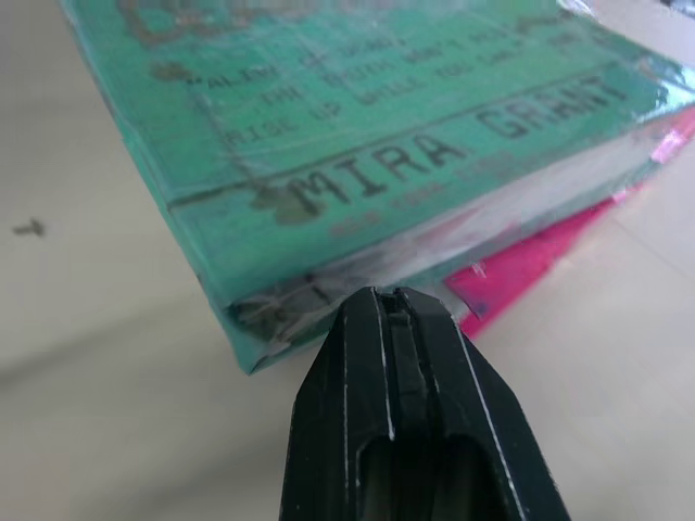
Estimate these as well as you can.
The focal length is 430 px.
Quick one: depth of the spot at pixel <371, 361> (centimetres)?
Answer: The depth is 6.5 centimetres.
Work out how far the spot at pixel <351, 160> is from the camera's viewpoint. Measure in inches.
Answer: About 3.9 inches from the camera.
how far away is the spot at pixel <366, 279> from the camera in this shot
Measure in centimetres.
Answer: 9.9 centimetres or so.
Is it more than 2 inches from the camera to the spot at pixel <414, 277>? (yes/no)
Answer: yes
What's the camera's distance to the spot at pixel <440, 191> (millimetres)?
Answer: 98 millimetres.
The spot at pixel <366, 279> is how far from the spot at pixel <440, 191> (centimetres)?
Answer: I get 2.6 centimetres.
